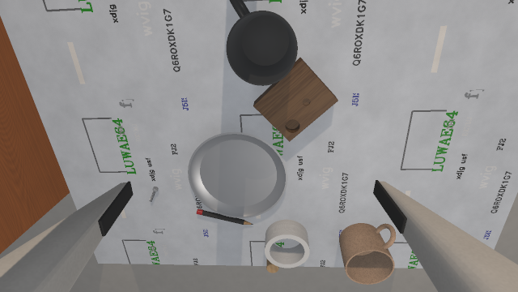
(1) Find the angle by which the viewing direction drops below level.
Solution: 64°
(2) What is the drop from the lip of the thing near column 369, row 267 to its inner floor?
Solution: 7.3 centimeters
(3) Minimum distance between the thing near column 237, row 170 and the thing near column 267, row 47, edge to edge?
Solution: 12.2 centimeters
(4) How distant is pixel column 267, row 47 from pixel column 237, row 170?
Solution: 25.0 centimeters
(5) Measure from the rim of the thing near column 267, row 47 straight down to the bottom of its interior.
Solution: 11.4 centimeters
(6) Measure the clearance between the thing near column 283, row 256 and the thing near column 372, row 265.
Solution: 7.0 centimeters
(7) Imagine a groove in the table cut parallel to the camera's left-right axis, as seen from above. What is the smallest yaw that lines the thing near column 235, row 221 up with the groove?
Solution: 14°
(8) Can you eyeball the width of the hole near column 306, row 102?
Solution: 1.3 centimeters
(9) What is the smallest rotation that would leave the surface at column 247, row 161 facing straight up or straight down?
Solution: 0°
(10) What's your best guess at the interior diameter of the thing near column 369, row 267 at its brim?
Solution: 9.2 centimeters
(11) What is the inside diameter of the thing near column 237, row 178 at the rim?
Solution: 19.7 centimeters
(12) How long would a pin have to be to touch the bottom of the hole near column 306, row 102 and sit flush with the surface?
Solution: 0.4 centimeters
